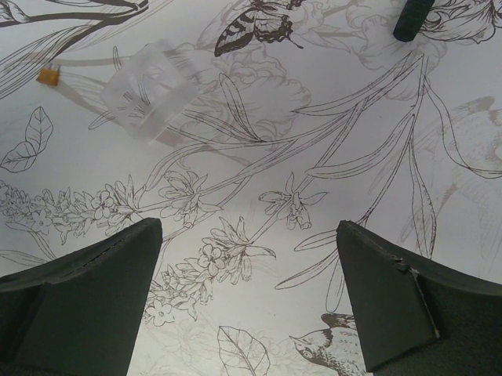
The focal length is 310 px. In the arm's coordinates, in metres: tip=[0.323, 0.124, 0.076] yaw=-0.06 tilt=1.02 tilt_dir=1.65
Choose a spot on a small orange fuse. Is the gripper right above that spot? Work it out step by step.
Small orange fuse: at (49, 74)
Spot straight below the gripper: (267, 227)
Offset right in the picture: about -0.192 m
Offset up in the picture: about 0.134 m
Picture right, in the arm's axes = (cos(yaw), sin(yaw)) = (cos(-0.06), sin(-0.06)) = (0.998, -0.060)
Picture up, in the arm's axes = (-sin(yaw), cos(yaw)) = (0.060, 0.998)
Move = offset right * picture right + offset up * picture up = -0.192 * (0.998, -0.060) + 0.134 * (0.060, 0.998) = (-0.184, 0.145) m
Target = tip + move = (0.323, 0.124) + (-0.184, 0.145) = (0.139, 0.269) m
Length of the move = sqrt((-0.184)^2 + 0.145^2) = 0.234 m
Lined up (within 0.02 m)? 0.234 >= 0.02, so no
